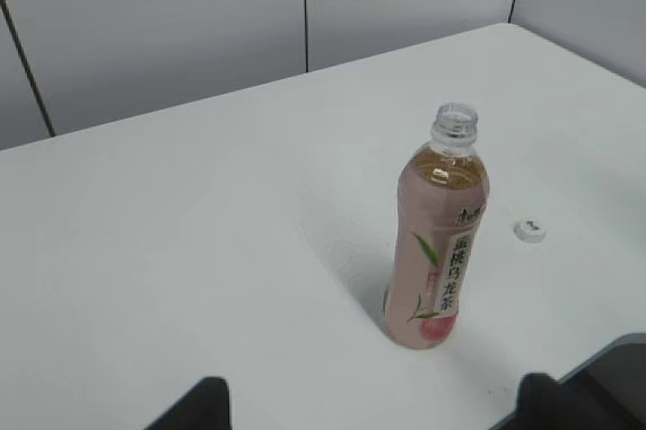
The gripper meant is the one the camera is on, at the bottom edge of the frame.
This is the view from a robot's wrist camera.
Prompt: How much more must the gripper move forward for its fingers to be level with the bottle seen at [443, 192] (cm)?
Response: 24.5 cm

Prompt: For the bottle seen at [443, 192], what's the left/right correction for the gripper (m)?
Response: right 0.048 m

